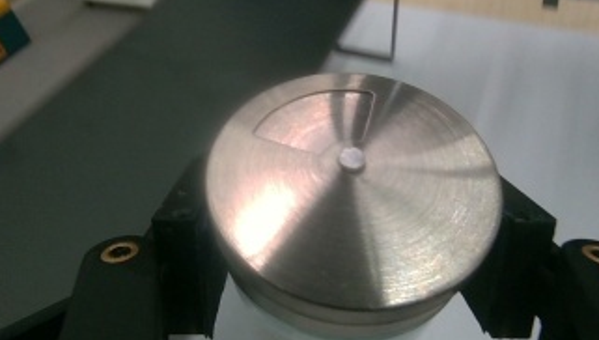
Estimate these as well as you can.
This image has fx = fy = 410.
In terms of depth, which comes first from the camera: the spot at 0,79 or the lid at pixel 353,200? Answer: lid at pixel 353,200
Depth to the spot at 34,223, please. (Unit: cm) Leave out the unit. Answer: 22.4
How far into the scene is the spot at 379,55, counting from the camera, in cm? Leave out the unit. Answer: 47.1
Which has more distance from the camera: the spot at 278,70 or the spot at 465,73? Answer: spot at 465,73
